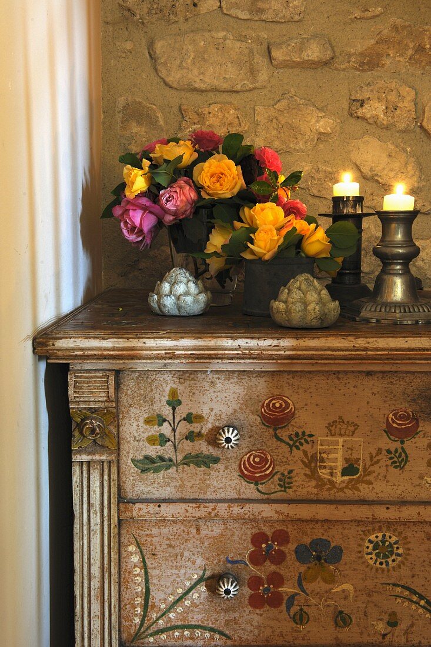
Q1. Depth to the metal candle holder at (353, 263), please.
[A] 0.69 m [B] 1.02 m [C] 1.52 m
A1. C

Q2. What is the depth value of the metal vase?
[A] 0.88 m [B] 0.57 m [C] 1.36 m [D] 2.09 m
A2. C

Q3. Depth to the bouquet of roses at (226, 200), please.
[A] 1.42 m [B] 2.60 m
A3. A

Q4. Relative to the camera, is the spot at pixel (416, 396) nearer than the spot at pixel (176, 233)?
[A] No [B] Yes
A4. B

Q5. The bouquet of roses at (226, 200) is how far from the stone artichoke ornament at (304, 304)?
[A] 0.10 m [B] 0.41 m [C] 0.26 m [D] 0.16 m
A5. C

